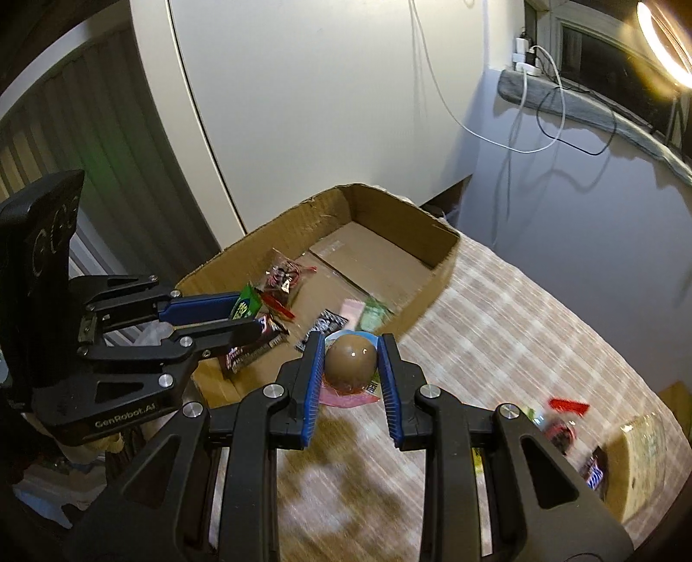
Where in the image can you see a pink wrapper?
[349,361]

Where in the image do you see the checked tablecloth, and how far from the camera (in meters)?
[519,329], 0.228 meters

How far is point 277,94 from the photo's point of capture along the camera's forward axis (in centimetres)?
25.5

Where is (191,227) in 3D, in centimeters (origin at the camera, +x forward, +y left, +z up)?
(40.0, 26.9, 8.0)

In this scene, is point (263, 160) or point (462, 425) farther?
point (263, 160)

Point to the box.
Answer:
(433,255)

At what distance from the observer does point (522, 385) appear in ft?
0.628

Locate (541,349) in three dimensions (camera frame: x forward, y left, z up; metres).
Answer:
(0.209, -0.196, -0.077)

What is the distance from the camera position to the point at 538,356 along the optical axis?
0.206 m

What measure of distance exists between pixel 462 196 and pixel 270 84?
0.678 meters

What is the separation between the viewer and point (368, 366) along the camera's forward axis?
0.113 meters

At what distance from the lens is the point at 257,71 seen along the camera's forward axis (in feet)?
0.730

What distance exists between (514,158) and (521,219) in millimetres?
174

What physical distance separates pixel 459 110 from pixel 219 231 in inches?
21.30

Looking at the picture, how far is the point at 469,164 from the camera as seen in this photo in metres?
0.626

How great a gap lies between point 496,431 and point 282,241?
28.4 cm

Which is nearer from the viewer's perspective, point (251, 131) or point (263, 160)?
point (251, 131)

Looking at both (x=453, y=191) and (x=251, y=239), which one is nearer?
(x=251, y=239)

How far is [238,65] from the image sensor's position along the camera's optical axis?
8.03 inches

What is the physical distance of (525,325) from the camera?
0.755 ft
